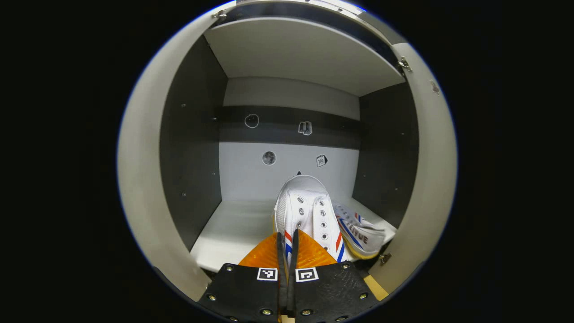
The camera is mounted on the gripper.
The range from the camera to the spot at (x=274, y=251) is 9.1cm.
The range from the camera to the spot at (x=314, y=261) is 7.6cm.
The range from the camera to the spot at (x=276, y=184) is 49.3cm.
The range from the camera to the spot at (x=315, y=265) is 7.1cm.
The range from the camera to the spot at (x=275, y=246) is 9.9cm.
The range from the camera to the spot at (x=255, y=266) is 7.0cm.
